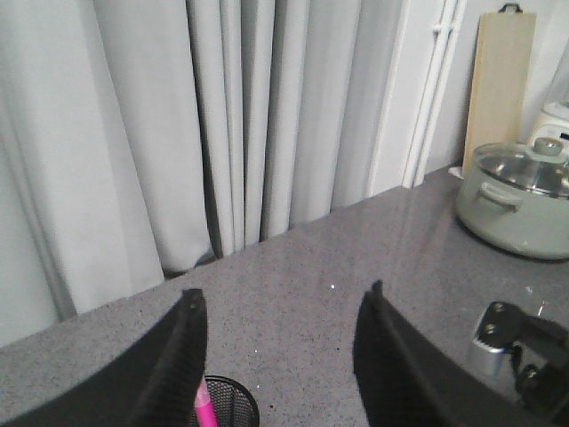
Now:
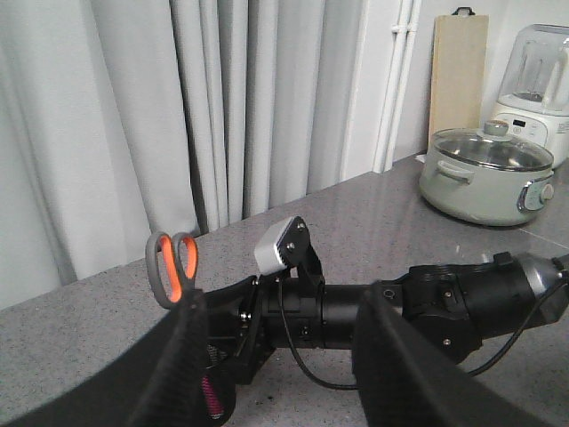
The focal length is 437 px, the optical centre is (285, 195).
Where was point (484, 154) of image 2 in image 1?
[532, 175]
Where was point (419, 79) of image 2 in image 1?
[458, 84]
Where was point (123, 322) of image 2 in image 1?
hidden
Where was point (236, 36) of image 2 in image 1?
[260, 36]
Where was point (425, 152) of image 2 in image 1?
[460, 164]
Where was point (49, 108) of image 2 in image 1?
[39, 121]
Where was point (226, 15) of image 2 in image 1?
[250, 12]
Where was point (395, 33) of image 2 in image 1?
[436, 33]
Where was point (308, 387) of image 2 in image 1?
out of view
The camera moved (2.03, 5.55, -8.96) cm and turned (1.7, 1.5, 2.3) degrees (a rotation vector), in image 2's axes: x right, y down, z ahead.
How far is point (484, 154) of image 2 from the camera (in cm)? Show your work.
Match in image 1: (532, 175)
Lens distortion: small
With the camera's turn undone = (532, 175) rotated by (-1.7, -1.5, -2.3) degrees = (516, 179)
Disparity in x = 516 − 484 = 32 px
Pixels from centre = 516 − 285 = 231 px
Depth = (focal length × move right − pixels from centre × move ahead) / disparity = (437 × 2.03 − 231 × (-8.96)) / 32 = (887.11 − (-2069.76)) / 32 = 2956.87 / 32 = 92.4 cm
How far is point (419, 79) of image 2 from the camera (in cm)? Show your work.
Match in image 1: (458, 84)
Lens distortion: small
With the camera's turn undone = (458, 84) rotated by (-1.7, -1.5, -2.3) degrees = (439, 92)
Disparity in x = 439 − 419 = 20 px
Pixels from centre = 439 − 285 = 154 px
Depth = (focal length × move right − pixels from centre × move ahead) / disparity = (437 × 2.03 − 154 × (-8.96)) / 20 = (887.11 − (-1379.84)) / 20 = 2266.95 / 20 = 113.3 cm
